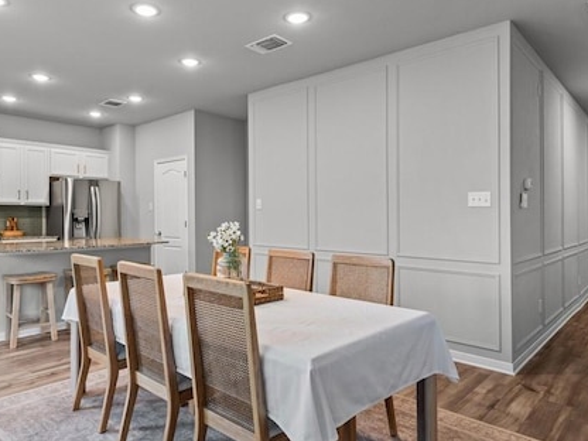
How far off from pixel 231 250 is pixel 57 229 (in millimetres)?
4792

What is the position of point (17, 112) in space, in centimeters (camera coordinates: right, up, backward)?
(-388, 152, -592)

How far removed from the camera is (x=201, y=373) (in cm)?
180

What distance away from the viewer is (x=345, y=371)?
1642mm

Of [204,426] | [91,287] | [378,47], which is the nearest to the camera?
[204,426]

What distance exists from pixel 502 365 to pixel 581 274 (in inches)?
129

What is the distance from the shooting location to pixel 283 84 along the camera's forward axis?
16.0 feet

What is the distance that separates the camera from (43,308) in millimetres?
4232

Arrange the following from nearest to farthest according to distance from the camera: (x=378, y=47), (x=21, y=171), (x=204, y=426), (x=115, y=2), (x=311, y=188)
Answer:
(x=204, y=426)
(x=115, y=2)
(x=378, y=47)
(x=311, y=188)
(x=21, y=171)

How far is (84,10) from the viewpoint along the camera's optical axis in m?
3.02

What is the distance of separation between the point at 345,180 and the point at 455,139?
1.07m

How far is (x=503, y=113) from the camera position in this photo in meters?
3.49

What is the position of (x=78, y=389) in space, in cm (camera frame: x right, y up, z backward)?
(-133, -104, -262)

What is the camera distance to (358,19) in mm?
3336

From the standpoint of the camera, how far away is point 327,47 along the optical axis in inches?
152

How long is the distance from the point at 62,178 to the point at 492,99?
5.50 metres

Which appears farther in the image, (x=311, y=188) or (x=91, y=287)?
(x=311, y=188)

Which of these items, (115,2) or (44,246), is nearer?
(115,2)

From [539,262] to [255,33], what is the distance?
10.4 ft

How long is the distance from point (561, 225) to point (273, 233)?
10.1ft

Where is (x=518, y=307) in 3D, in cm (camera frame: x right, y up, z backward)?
(172, -68, -364)

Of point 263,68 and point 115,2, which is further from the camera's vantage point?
point 263,68

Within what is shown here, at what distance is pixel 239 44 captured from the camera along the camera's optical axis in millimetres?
3746
